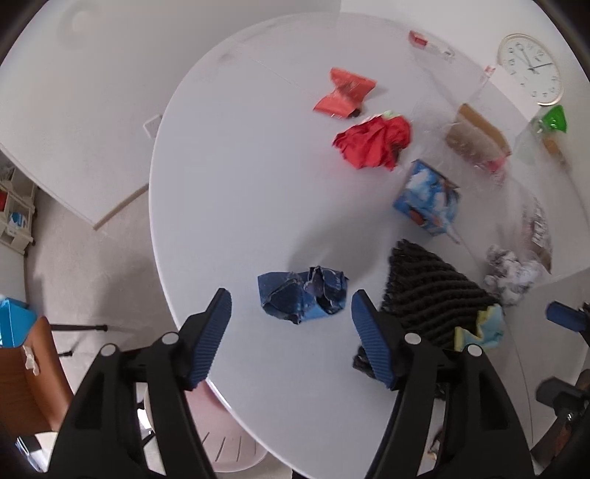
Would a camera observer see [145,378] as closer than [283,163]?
Yes

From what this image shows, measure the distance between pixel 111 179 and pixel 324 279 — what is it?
118.3cm

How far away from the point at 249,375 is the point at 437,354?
0.392ft

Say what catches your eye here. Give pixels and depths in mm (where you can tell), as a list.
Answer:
- white round table (240, 165): 190 mm
- crumpled dark blue wrapper (306, 291): 126 mm
- pink bin (229, 442)
- brown chair (17, 393)

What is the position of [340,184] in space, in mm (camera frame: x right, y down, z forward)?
(41, -47, 186)

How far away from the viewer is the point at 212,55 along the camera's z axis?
0.28 meters

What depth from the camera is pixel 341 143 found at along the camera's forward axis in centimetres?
16.4

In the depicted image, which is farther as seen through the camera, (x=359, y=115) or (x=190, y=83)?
(x=190, y=83)

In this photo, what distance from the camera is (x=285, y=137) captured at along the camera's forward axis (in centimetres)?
20.3

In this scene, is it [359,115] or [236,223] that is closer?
[236,223]

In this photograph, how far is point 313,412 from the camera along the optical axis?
0.408 ft

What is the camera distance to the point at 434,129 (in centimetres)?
22.4

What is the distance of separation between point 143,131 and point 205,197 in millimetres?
936

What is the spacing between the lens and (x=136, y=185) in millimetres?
986

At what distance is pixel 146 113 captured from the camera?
0.70m

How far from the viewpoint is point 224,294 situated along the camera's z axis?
0.352 feet

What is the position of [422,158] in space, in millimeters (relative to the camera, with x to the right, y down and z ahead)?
(141, -88, 203)

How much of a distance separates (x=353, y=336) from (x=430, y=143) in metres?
0.23
